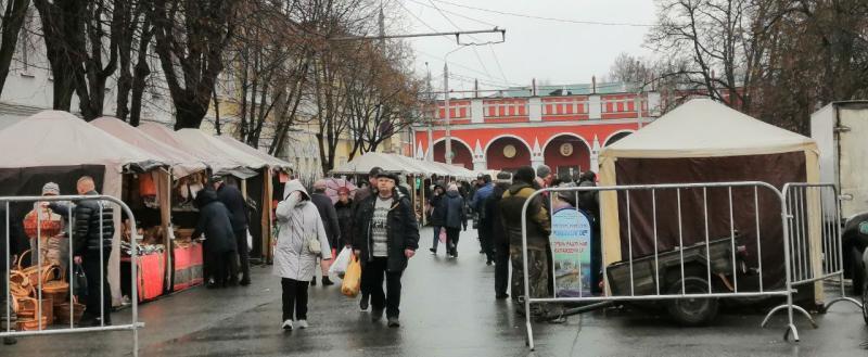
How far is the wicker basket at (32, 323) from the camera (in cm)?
1142.2
